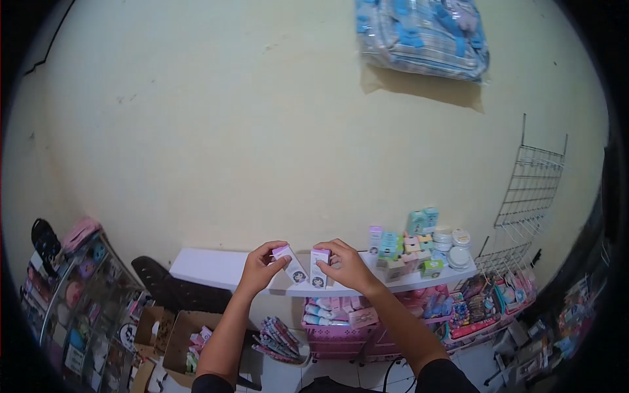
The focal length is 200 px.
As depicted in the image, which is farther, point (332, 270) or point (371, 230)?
point (371, 230)

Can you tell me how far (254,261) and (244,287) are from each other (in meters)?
0.064

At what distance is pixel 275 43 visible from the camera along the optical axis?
0.371m

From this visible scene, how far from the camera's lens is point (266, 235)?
2.244ft

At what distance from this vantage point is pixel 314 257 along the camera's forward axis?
44.3 cm

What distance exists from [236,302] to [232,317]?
35 millimetres

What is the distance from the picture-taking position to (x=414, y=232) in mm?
568

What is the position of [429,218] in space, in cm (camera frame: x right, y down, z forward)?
(37.2, 8.2, 54.4)

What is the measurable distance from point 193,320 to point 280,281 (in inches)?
28.80

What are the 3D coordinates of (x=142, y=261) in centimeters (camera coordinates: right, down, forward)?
(-105.7, 43.7, 88.3)

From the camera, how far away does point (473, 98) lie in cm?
37.0

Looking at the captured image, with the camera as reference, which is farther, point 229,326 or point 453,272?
point 453,272

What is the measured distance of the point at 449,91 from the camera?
378 millimetres

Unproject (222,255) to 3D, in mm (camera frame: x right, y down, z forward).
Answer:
(-355, 258, 740)

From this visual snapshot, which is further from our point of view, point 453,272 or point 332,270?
point 453,272

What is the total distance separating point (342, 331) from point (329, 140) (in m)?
0.913

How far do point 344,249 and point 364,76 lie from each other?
38.6 centimetres

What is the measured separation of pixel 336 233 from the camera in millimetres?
659

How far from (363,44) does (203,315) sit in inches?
53.48

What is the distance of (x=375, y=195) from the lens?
612 millimetres

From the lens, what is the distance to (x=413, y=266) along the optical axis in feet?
1.751

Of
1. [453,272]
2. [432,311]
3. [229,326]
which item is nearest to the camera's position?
[229,326]

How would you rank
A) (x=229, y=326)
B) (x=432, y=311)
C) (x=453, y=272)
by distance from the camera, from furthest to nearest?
(x=432, y=311) → (x=453, y=272) → (x=229, y=326)
